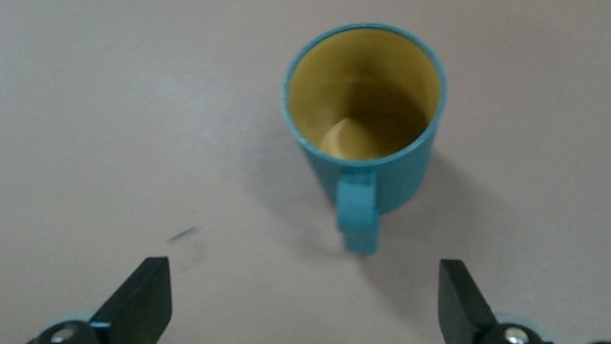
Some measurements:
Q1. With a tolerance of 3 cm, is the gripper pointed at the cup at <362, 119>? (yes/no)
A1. no

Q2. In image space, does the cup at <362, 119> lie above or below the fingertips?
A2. above

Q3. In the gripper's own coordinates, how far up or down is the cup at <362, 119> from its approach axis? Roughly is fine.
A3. up 4 cm

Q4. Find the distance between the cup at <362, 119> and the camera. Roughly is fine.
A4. around 33 cm

